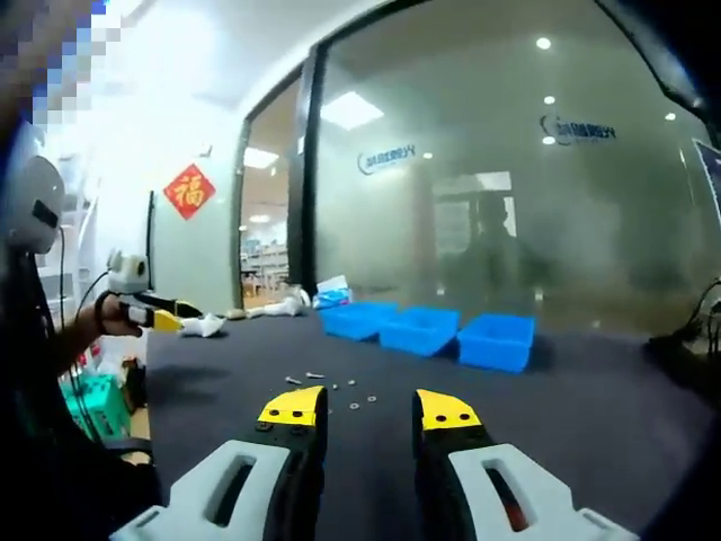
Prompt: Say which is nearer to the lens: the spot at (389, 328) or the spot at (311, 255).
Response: The spot at (389, 328) sits closer.

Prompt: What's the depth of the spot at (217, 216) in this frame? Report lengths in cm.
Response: Its depth is about 149.2 centimetres.

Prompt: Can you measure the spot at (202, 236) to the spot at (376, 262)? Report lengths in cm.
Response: I get 141.6 centimetres.

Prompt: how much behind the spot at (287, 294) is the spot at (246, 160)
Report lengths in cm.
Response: The spot at (246, 160) sits 78.8 centimetres further back.

